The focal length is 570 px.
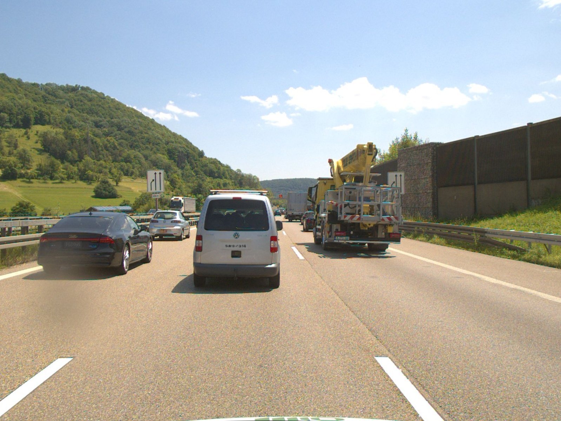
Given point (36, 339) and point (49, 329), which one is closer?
point (36, 339)

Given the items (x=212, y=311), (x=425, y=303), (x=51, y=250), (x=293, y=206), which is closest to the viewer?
(x=212, y=311)

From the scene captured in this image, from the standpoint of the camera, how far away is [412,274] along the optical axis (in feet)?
45.5

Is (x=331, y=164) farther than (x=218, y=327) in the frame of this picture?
Yes

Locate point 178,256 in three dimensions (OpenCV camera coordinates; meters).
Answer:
(-3.37, 1.43, 18.58)

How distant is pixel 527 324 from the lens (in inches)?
309

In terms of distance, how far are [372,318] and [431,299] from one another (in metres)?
2.20

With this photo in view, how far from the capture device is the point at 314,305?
9.27 m

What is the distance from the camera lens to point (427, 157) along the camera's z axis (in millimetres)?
40550

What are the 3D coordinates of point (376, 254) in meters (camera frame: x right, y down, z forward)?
(3.31, 1.45, 19.65)

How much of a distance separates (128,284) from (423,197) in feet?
107

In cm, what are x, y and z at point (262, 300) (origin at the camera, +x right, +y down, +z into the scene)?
(-33, 156, 1025)

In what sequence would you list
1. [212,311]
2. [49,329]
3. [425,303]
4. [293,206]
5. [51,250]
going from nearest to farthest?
1. [49,329]
2. [212,311]
3. [425,303]
4. [51,250]
5. [293,206]

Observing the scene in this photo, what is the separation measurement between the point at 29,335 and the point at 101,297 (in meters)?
3.14

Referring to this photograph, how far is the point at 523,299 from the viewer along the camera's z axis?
10.1 meters

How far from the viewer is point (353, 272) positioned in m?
14.1

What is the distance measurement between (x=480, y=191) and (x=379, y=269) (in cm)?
2189

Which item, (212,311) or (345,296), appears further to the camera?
(345,296)

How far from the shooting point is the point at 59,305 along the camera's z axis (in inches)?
358

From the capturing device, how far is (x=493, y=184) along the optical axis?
33.3 metres

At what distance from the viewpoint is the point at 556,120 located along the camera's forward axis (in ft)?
91.2

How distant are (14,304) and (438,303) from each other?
6920 millimetres

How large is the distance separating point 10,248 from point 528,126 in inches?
1014
